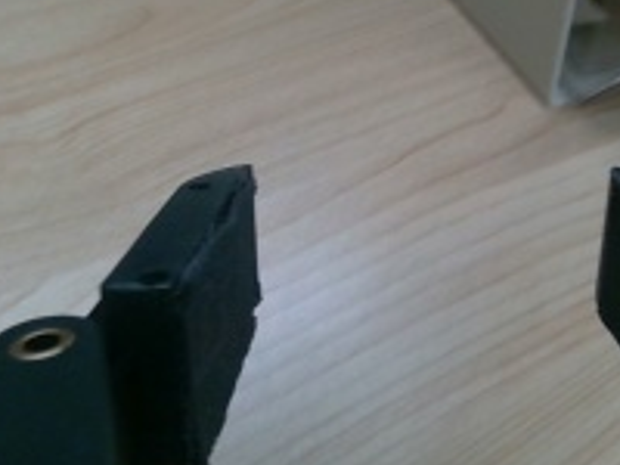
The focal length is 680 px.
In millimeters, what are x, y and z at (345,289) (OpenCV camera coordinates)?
(10, 16, 189)

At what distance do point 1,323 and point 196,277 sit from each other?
0.399 ft

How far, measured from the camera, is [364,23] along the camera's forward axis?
0.821 ft

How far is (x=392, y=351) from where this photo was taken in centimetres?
18.0

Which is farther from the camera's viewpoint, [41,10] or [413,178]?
[41,10]

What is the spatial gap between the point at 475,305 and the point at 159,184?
3.88 inches

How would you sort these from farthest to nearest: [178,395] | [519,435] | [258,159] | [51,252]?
[258,159], [51,252], [519,435], [178,395]

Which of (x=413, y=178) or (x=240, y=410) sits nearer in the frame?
(x=240, y=410)

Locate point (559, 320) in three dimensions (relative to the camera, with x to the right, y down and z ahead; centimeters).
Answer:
(7.0, 2.5, 18.6)

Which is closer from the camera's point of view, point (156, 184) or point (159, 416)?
point (159, 416)

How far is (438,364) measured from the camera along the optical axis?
179 mm

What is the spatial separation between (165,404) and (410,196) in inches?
5.67

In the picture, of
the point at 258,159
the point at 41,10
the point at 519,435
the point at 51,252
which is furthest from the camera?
the point at 41,10

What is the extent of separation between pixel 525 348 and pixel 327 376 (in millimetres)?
54

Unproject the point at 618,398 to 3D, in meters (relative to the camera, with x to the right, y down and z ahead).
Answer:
(0.082, 0.044, 0.175)

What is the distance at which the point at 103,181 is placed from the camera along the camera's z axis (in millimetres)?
202

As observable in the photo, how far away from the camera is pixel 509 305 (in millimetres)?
188

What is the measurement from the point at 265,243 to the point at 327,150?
0.131 ft

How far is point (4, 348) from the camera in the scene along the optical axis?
0.07 meters

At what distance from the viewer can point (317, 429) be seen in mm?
168

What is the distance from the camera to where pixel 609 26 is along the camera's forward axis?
210 mm

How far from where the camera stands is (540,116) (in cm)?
23.0

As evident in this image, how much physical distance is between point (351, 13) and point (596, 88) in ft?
0.31
